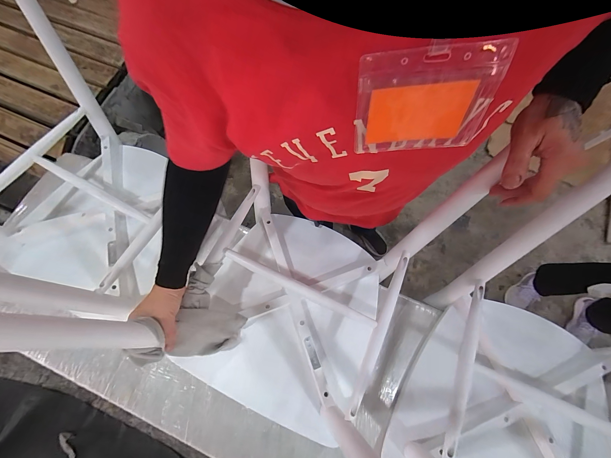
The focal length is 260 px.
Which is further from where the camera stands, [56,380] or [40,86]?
[56,380]

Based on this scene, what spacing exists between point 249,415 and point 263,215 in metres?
0.47

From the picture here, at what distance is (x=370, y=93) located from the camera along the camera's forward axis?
0.20 metres

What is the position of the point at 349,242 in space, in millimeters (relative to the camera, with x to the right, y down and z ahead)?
(116, 35, 691)

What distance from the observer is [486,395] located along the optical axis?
0.57 meters

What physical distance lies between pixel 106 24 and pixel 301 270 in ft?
4.56

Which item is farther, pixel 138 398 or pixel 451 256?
pixel 451 256

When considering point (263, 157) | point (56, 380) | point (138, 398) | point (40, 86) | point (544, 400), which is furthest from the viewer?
point (56, 380)

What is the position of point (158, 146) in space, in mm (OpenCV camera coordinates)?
(-608, -342, 1085)

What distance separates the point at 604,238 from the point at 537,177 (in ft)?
6.88

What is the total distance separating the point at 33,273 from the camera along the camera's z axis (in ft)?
2.32

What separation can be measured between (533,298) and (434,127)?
4.895 ft

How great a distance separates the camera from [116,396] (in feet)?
2.04

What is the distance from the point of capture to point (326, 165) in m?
0.29

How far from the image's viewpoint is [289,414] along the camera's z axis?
54.2cm

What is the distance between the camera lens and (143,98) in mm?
1144

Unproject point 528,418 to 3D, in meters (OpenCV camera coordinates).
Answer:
(0.446, 0.380, 0.525)

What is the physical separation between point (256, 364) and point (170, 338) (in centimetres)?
21.2

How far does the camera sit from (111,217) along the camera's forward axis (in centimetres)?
66.8

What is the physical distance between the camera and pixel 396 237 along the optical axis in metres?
1.44

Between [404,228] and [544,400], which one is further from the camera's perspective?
[404,228]

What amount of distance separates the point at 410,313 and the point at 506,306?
0.22 metres

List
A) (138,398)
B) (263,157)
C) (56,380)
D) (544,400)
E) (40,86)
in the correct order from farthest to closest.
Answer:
(56,380), (40,86), (138,398), (544,400), (263,157)
